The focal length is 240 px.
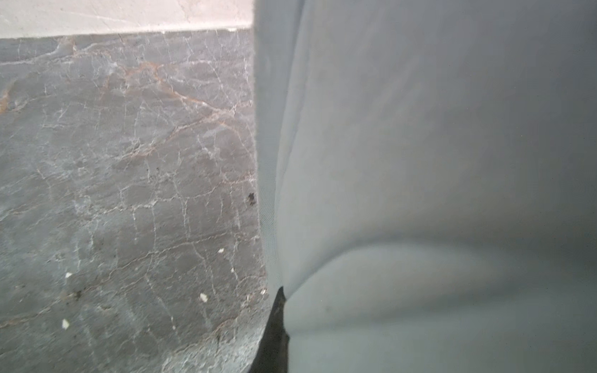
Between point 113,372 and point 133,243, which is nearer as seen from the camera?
point 113,372

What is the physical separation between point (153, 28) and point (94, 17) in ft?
0.169

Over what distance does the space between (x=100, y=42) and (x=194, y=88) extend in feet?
0.314

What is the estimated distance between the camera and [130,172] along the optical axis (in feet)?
0.556

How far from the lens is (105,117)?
0.181 meters

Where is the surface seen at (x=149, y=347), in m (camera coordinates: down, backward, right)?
(0.083, -0.139, -0.083)

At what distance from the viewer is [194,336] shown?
14.4cm

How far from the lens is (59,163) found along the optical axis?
0.165 meters

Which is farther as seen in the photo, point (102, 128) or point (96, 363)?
point (102, 128)

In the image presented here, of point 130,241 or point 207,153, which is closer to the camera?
point 130,241

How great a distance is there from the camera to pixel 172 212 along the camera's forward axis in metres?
0.165

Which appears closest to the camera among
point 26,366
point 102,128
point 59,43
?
point 26,366

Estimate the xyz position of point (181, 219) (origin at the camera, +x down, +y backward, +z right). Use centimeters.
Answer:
(2.0, -16.4, -7.9)

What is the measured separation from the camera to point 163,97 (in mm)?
194

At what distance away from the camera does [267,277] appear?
0.519 feet

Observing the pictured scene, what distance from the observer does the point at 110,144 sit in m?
0.174

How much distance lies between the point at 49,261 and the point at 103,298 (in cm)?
4.0

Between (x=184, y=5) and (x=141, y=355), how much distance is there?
27.2 cm

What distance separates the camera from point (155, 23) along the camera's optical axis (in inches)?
8.74

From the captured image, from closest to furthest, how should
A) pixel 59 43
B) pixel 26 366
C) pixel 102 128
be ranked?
1. pixel 26 366
2. pixel 102 128
3. pixel 59 43

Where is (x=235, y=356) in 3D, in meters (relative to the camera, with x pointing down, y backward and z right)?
(0.090, -0.144, -0.036)

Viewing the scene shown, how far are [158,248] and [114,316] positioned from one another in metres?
0.038
